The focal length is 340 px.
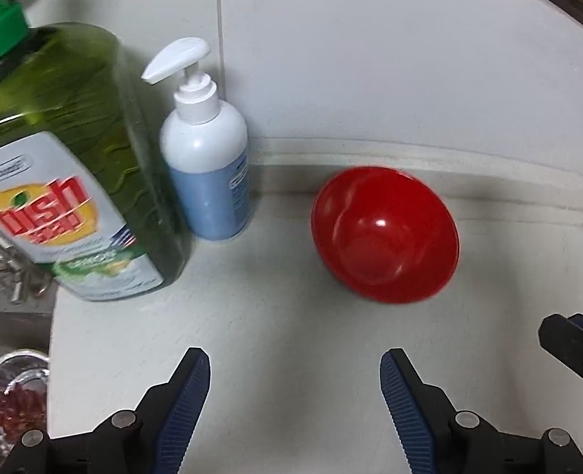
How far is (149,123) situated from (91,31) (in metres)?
0.079

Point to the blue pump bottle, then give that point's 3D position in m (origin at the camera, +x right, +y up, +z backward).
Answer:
(209,155), at (-0.050, 0.051, -0.197)

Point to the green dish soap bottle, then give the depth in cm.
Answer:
(65, 171), 12.6 cm

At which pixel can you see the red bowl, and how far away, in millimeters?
(385,242), 294 millimeters

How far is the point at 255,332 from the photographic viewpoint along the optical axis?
26.3cm

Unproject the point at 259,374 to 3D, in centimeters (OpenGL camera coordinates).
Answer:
(-2.5, -10.7, -24.6)

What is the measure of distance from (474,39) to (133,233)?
27.4 cm

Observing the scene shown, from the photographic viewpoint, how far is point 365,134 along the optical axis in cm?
28.7

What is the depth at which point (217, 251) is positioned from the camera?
11.65 inches

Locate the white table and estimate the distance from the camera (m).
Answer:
(299,335), 0.265 m

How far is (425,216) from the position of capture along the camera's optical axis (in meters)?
0.274

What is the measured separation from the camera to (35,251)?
16.1 cm

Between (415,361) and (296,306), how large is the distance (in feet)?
0.376

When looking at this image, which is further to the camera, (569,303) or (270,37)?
(569,303)

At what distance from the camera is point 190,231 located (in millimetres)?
286

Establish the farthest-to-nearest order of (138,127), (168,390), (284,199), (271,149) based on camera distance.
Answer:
(284,199)
(271,149)
(138,127)
(168,390)

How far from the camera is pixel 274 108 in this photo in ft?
0.838

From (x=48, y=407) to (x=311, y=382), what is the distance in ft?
0.780

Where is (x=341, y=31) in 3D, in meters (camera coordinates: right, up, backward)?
(0.033, 0.140, -0.196)

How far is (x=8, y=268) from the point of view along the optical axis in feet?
0.761

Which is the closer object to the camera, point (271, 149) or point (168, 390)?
point (168, 390)
